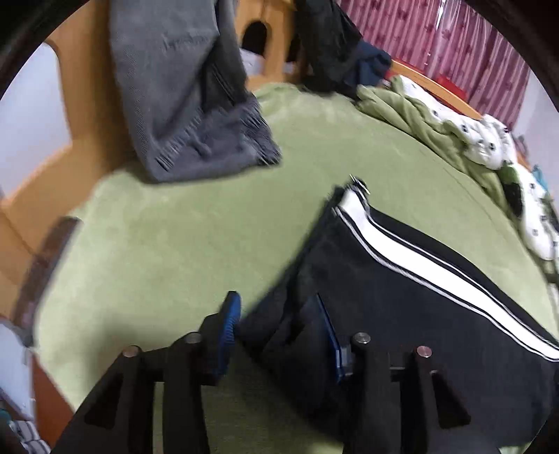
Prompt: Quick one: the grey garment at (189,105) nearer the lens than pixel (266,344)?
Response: No

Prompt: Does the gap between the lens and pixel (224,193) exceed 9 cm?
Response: Yes

